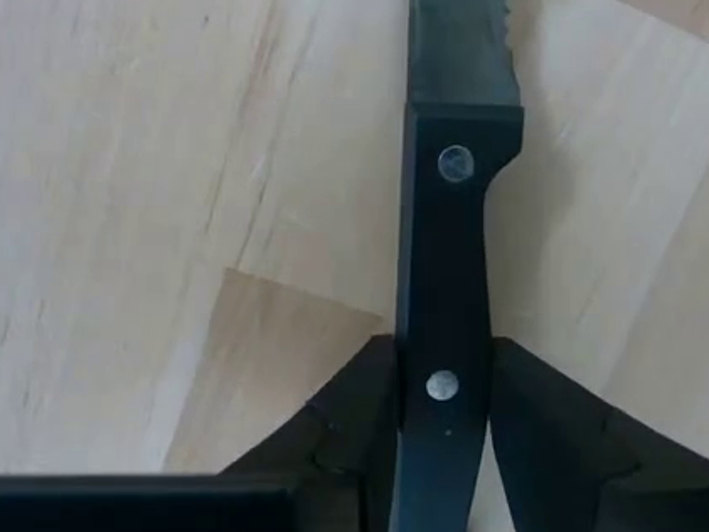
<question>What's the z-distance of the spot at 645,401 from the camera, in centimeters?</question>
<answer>10.5 cm</answer>
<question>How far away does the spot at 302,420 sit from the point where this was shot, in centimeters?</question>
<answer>7.0 cm</answer>
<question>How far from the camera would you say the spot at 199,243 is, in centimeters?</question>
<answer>9.5 cm</answer>
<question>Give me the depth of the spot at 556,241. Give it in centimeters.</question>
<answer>9.6 cm</answer>
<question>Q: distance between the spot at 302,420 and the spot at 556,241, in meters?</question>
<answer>0.056 m</answer>
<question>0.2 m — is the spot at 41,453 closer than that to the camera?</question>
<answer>yes</answer>
